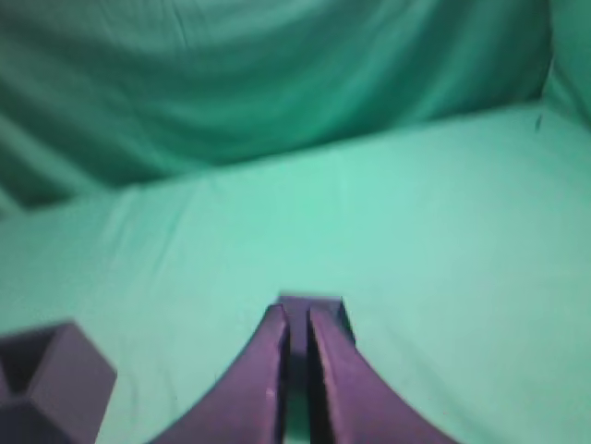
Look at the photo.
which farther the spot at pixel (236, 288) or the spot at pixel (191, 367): The spot at pixel (236, 288).
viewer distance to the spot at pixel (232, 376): 0.082 m.
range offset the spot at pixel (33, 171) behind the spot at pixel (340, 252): 0.254 m.
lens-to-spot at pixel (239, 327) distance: 0.406 m.
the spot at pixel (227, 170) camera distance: 0.650 m.
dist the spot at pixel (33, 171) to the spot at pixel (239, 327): 0.486 m.
